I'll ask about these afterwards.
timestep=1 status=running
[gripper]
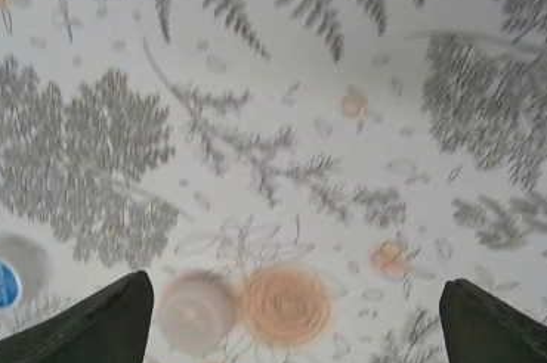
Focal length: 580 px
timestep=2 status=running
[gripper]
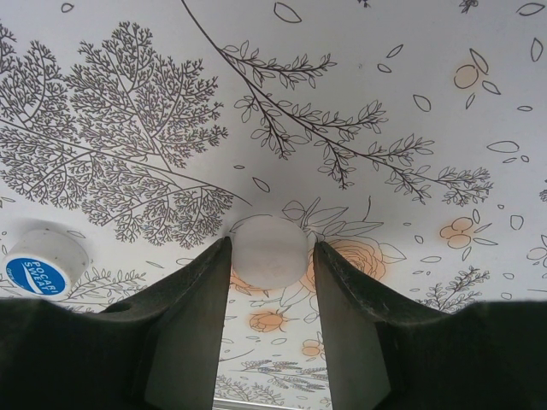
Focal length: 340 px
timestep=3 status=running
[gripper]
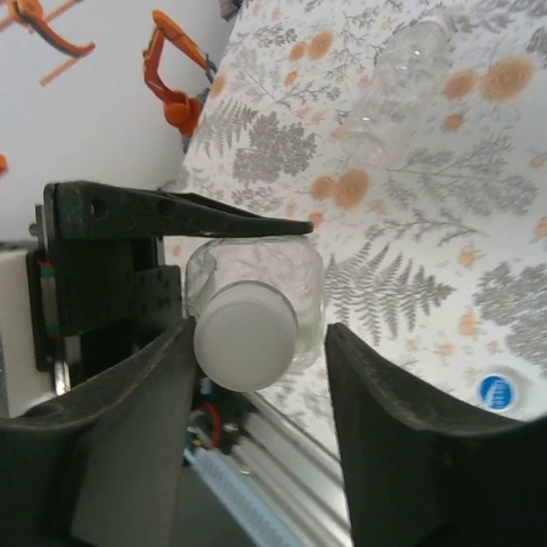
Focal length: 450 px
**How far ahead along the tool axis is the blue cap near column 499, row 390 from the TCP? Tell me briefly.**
About 65 millimetres.

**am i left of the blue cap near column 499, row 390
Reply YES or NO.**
YES

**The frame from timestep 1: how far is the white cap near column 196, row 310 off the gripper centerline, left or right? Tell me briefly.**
Maybe 45 millimetres left.

